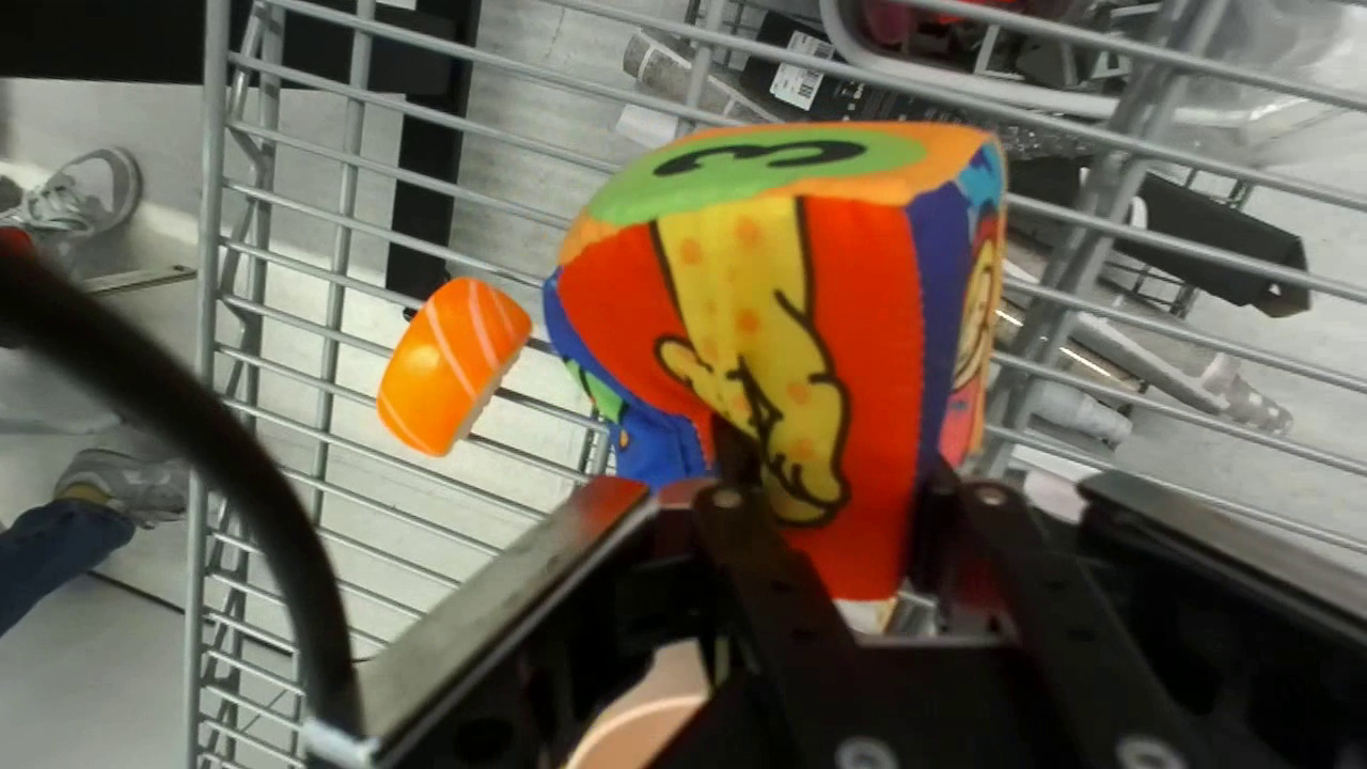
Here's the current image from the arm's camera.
(1) In the real world, how long is the orange sushi toy seen at x=454, y=365 (inches)? Number only.
Solution: 2.1
(2) What gripper opening do I need for the orange sushi toy seen at x=454, y=365 (inches)? Number only.
Solution: 1.2
(3) From the camera, how far is the orange sushi toy seen at x=454, y=365 (inches)? Number only.
Solution: 8.9
